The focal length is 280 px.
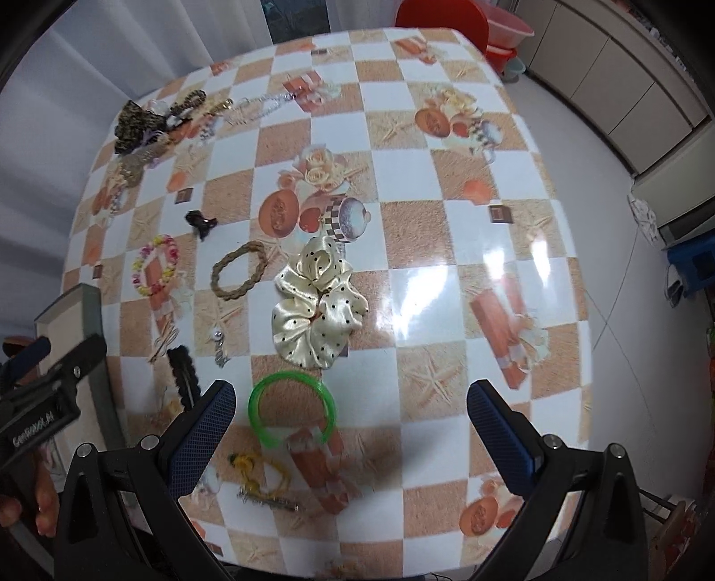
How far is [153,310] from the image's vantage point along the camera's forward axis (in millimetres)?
247

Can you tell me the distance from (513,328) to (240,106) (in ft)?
1.396

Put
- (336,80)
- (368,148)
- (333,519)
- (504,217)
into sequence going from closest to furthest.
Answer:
(333,519)
(504,217)
(368,148)
(336,80)

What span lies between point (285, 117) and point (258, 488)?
0.411m

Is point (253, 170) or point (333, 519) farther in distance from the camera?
point (253, 170)

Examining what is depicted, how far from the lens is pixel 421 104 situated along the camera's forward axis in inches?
10.32

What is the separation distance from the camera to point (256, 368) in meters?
0.231

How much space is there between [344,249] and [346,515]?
9.86 inches

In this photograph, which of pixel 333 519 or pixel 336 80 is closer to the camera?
pixel 333 519

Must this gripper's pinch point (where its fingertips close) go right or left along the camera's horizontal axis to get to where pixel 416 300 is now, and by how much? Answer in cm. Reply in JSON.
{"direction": "right", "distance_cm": 5.5}

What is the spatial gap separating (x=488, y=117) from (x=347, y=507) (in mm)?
458

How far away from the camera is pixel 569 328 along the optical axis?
206 millimetres

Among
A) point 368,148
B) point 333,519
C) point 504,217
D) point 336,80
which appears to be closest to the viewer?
point 333,519

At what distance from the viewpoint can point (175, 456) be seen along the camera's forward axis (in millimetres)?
61

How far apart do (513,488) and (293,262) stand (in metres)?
0.223

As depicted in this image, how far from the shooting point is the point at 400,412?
217 millimetres

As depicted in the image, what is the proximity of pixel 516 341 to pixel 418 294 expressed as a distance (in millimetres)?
102

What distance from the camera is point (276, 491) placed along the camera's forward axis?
0.212m

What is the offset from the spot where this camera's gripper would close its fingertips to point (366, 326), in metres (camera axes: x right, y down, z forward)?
(0.013, -0.018, 0.101)

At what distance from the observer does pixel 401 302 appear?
23.1 centimetres

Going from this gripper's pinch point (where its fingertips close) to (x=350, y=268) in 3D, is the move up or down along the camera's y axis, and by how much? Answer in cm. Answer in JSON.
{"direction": "up", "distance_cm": 6.7}

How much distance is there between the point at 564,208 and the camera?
22.2cm

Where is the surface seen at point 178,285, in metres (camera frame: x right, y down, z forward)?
(-0.181, -0.020, 0.249)

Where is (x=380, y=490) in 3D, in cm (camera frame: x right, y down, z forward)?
(2.8, 16.8, 20.6)

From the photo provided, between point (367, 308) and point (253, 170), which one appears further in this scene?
point (253, 170)

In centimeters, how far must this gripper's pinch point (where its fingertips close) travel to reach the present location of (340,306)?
7.5

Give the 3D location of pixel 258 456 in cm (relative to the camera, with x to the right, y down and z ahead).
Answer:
(-8.6, 14.2, 21.9)
